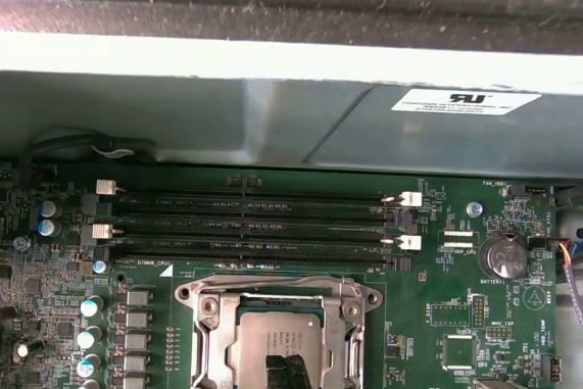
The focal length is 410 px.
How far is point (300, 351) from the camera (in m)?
0.19
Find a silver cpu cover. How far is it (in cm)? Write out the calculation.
Location: (319, 323)
Edge pixels: (193, 343), (363, 345)
Size in pixels = sqrt((363 - 193)**2 + (345 - 343)**2) = 170 px
True size ~ 8.3 cm
Distance = focal length * true size / size in pixels = 410 * 8.3 / 170 = 20.0 cm
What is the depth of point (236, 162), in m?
0.20
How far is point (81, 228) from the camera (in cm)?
20.1
